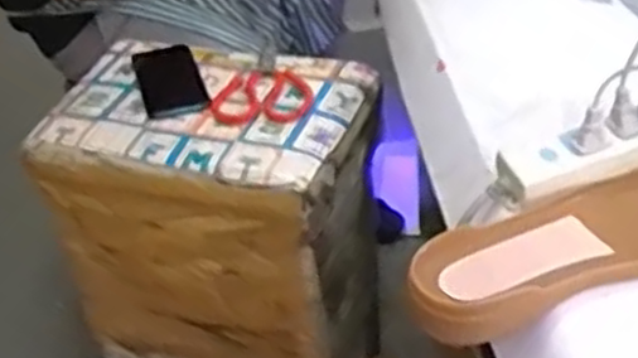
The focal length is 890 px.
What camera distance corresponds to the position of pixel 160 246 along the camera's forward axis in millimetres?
1065

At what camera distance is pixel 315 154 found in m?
0.958

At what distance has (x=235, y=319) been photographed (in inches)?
43.44

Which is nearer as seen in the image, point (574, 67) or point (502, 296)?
point (502, 296)

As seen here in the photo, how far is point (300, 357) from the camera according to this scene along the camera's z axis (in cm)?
110.9

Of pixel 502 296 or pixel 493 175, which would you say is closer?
pixel 502 296

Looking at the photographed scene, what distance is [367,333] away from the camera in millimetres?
1324

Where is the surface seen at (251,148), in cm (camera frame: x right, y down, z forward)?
(-7.3, -3.3, 96.2)

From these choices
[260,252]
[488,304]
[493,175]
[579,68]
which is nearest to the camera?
[488,304]

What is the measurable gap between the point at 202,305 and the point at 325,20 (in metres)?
0.827

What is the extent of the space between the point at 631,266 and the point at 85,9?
106.2 cm

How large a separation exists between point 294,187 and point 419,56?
0.630ft

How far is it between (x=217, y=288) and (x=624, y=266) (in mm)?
564

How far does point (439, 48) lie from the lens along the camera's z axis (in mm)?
920

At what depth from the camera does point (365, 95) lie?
1.047 metres

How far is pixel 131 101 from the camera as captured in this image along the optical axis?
1058mm

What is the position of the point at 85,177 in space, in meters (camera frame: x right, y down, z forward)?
(-0.271, -0.002, 1.032)

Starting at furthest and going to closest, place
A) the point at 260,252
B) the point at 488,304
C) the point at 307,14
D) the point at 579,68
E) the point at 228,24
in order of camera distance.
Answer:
the point at 307,14 → the point at 228,24 → the point at 260,252 → the point at 579,68 → the point at 488,304

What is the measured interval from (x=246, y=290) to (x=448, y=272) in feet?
1.535

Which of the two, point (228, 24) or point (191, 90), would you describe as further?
point (228, 24)

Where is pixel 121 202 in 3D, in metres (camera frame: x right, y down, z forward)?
(-0.231, 0.027, 1.044)

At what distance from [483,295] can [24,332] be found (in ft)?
4.695

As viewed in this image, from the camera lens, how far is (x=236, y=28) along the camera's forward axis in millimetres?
1521
